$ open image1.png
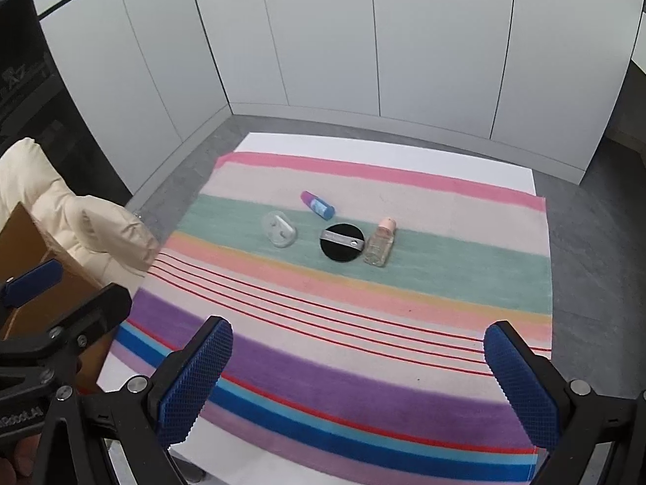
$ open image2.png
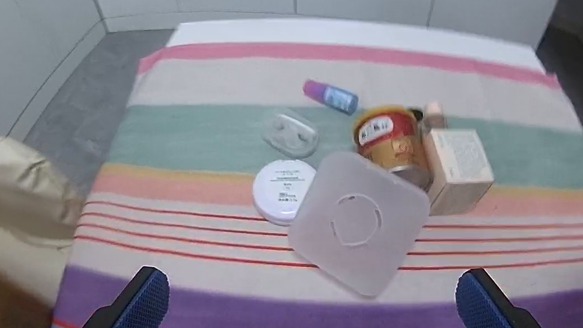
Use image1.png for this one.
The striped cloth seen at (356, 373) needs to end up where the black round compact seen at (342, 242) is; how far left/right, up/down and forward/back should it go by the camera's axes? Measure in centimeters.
Left by 2cm; up by 13cm; forward by 8cm
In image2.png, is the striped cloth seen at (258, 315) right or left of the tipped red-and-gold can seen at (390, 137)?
Left
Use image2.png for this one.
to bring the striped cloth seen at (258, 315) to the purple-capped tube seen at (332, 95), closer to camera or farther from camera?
Farther
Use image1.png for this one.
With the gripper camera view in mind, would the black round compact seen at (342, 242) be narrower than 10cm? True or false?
True
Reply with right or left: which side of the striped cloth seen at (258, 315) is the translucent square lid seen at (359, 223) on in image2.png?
Right
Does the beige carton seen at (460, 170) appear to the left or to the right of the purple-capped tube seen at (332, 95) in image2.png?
Right
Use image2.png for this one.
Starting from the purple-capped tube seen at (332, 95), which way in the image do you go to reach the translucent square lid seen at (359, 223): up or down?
Down
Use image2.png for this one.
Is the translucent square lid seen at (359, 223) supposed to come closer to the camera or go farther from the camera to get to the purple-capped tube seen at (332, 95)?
Farther
